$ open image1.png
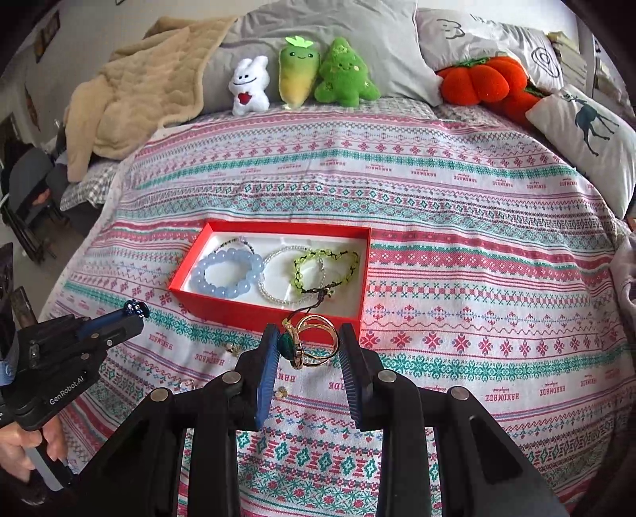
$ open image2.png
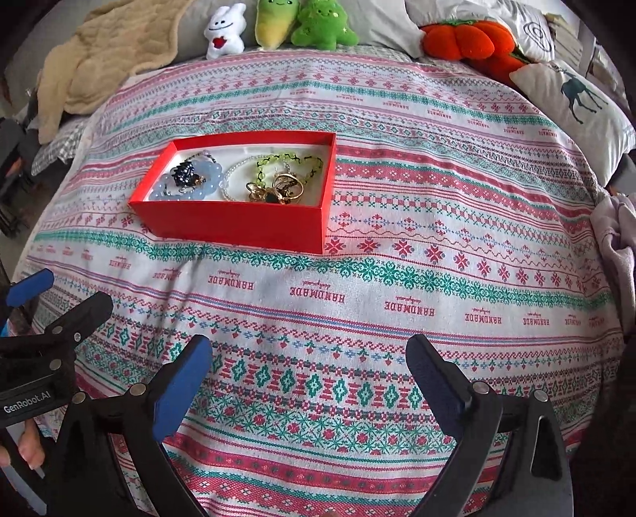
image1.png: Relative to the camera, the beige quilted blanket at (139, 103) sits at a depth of 59.1 cm.
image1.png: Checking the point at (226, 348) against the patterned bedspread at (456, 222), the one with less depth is the point at (226, 348).
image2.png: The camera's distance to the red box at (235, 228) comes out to 18.5 cm.
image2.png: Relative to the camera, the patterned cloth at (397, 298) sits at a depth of 17.5 cm.
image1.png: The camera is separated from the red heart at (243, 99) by 53.8 cm.
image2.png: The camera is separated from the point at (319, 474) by 11.6 cm.
